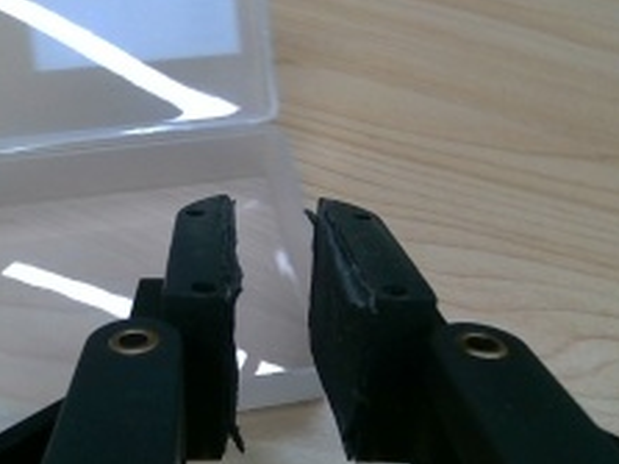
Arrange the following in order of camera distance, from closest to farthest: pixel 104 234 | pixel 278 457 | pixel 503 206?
pixel 278 457 → pixel 104 234 → pixel 503 206

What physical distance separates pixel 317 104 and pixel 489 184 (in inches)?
2.33

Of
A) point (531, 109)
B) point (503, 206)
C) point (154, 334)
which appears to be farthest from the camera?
point (531, 109)

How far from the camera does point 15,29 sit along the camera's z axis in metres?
0.133

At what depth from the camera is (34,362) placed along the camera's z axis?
137mm

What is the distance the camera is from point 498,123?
0.680ft

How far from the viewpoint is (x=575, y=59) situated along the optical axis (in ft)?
0.764

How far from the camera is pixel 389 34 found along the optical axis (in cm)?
22.7

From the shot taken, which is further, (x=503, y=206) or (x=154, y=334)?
(x=503, y=206)

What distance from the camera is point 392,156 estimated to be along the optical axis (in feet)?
0.630

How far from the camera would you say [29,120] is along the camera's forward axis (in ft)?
0.458

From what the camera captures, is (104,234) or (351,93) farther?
(351,93)

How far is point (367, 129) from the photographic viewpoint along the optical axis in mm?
197

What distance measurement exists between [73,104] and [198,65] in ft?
0.105

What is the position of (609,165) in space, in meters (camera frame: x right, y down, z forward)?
(0.092, -0.021, 0.203)

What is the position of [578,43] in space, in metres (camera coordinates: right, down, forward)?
(0.098, -0.070, 0.239)

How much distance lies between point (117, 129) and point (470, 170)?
0.108 m

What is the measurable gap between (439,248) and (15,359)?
11.6cm

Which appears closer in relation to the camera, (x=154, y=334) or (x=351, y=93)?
(x=154, y=334)

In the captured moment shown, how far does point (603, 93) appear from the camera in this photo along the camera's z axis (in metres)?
0.224

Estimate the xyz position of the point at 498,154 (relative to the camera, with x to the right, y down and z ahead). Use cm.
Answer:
(5.8, -2.4, 19.9)
